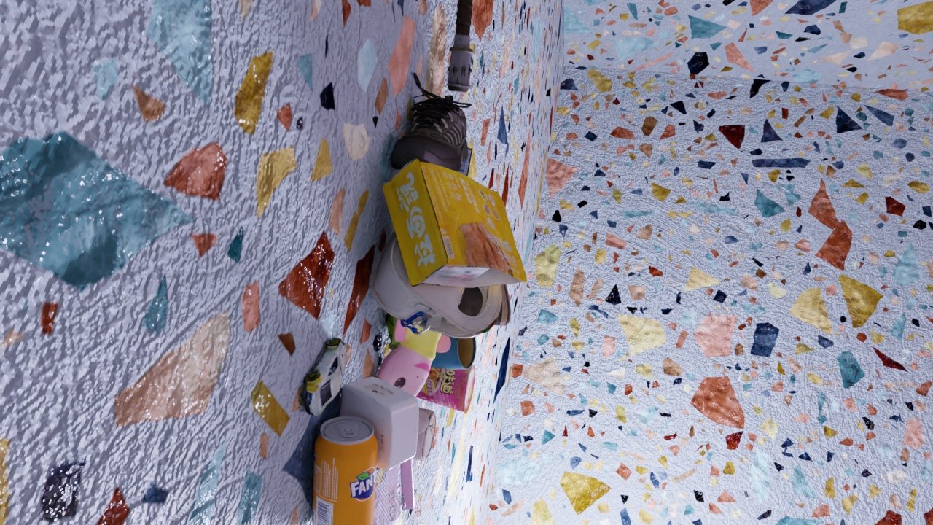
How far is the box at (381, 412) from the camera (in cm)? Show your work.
Edge pixels: (380, 379), (380, 467)
Physical size parallel to the image plane ≈ 12.0 cm
Size in the image = 467 - 379 = 88 px
Focal length ≈ 670 px
Distance from the camera = focal length * physical size / size in the image = 670 * 12.0 / 88 = 91.4 cm
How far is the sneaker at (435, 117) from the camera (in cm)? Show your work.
Edge pixels: (413, 73), (413, 160)
Physical size parallel to the image plane ≈ 13.5 cm
Size in the image = 160 - 73 = 87 px
Distance from the camera = focal length * physical size / size in the image = 670 * 13.5 / 87 = 104.0 cm
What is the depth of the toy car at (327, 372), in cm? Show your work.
Edge pixels: (345, 345), (306, 411)
Physical size parallel to the image plane ≈ 9.4 cm
Size in the image = sqrt((345 - 306)^2 + (411 - 345)^2) = 77 px
Distance from the camera = focal length * physical size / size in the image = 670 * 9.4 / 77 = 81.8 cm
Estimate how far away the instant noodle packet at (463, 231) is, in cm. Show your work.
Edge pixels: (384, 186), (526, 279)
Physical size parallel to the image plane ≈ 24.8 cm
Size in the image = sqrt((526 - 384)^2 + (279 - 186)^2) = 170 px
Distance from the camera = focal length * physical size / size in the image = 670 * 24.8 / 170 = 97.7 cm
